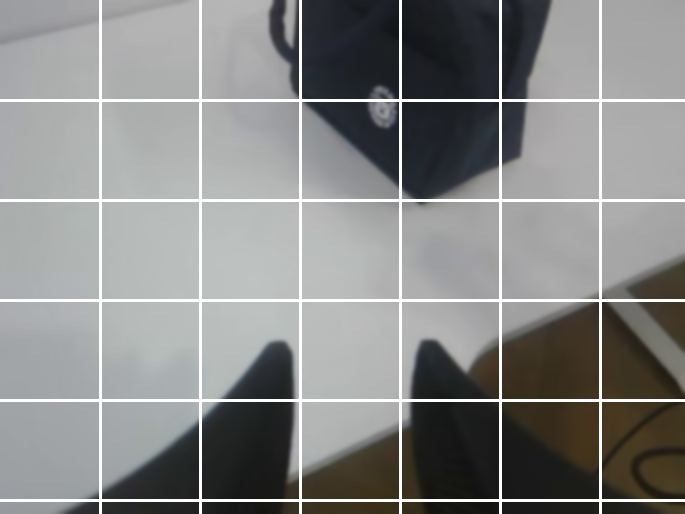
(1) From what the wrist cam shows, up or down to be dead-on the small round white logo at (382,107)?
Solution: up
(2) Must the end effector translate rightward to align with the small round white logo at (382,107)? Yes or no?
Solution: yes
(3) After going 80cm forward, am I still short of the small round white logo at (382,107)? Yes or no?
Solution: no
